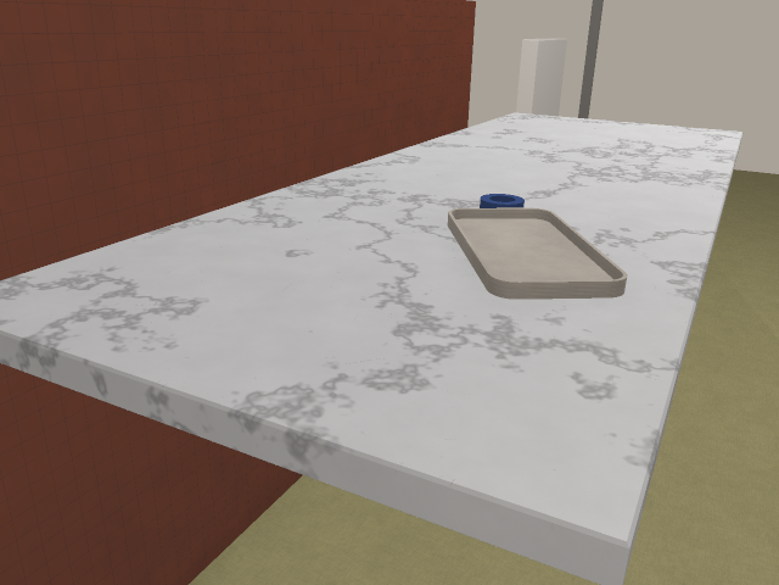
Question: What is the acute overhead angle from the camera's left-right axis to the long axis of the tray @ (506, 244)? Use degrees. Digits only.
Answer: 85

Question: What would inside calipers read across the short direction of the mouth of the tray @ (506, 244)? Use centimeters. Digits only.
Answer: 11.9

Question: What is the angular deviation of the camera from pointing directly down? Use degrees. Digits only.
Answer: 68

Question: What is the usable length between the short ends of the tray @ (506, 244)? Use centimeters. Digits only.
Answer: 23.7

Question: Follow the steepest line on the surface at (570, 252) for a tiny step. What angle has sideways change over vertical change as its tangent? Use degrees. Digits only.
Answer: 90

